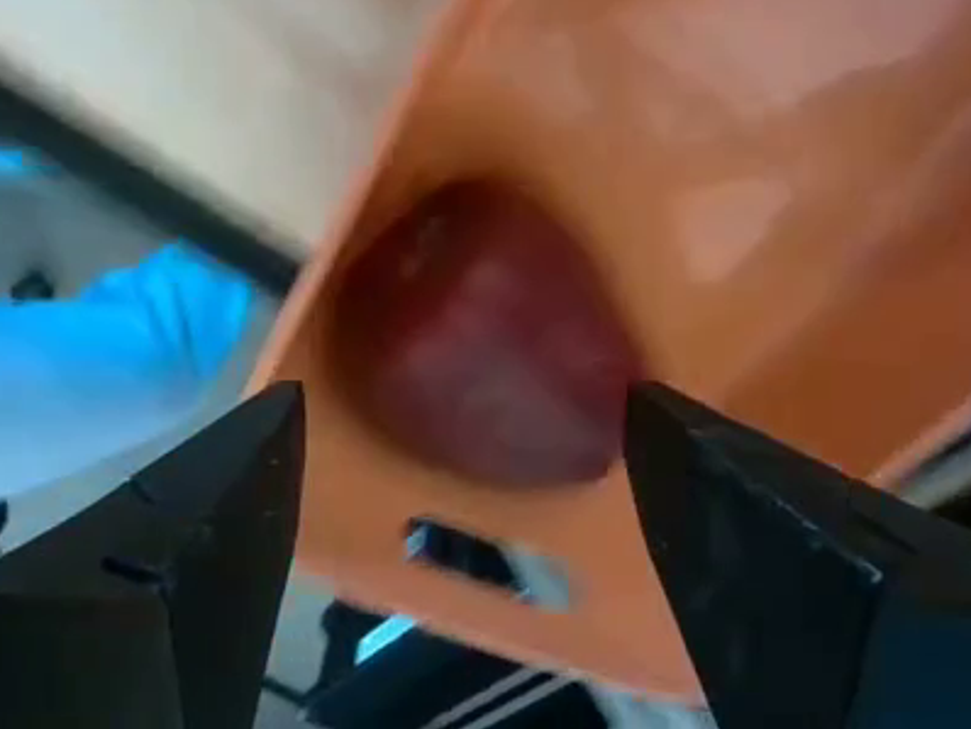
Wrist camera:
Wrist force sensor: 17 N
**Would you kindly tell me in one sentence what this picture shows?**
A rounded, dark red object lies in an orange tray, with two black gripper jaws in front of it.

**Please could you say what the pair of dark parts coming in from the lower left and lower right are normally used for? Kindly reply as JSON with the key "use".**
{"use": "gripping and holding objects"}

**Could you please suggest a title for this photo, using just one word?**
Tray

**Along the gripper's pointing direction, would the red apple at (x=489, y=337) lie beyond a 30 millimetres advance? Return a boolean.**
True

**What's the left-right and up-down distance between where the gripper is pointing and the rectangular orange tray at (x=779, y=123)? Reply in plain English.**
Aiming the tool tip at the rectangular orange tray at (x=779, y=123) without moving forward requires 76 millimetres right and 29 millimetres up.

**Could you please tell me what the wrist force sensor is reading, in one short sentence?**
The wrist force sensor reads 17 N.

